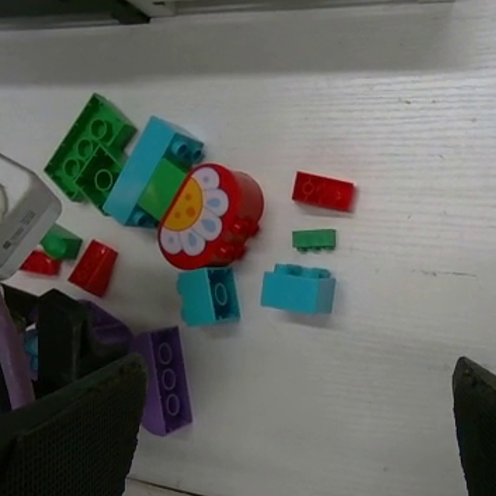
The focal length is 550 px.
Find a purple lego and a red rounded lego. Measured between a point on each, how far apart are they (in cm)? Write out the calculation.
Purple lego: at (169, 412), depth ≈ 33.4 cm
Red rounded lego: at (215, 212), depth ≈ 30.5 cm
Offset in the image plane ≈ 12.1 cm
Depth offset = 33.4 − 30.5 = 2.9 cm
Distance = √(offset in the image plane² + depth offset²) = √(12.1² + 2.9²) = 12.4 cm
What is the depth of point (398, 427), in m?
0.31
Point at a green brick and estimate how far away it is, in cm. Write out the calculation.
Pixel: (307, 240)
Edge pixels: (292, 242), (336, 239)
Span in pixels = √((336 − 292)² + (242 − 239)²) = 44 px
Real span ≈ 2.5 cm
Distance = focal length × real span / span in pixels = 550 × 2.5 / 44 = 31.2 cm
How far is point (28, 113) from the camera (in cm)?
37.9
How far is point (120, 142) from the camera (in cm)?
34.8
